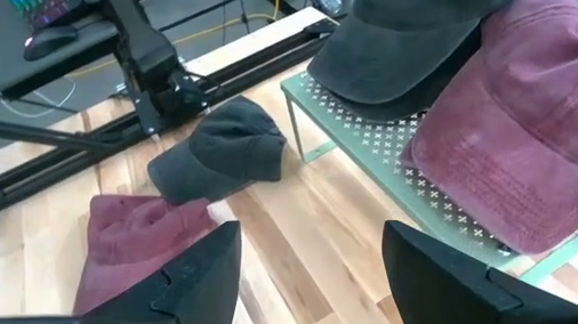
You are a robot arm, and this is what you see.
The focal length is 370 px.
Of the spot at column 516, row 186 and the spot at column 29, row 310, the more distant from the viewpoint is the spot at column 29, row 310.
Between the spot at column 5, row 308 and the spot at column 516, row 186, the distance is 0.63 meters.
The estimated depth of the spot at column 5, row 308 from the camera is 0.50 meters.
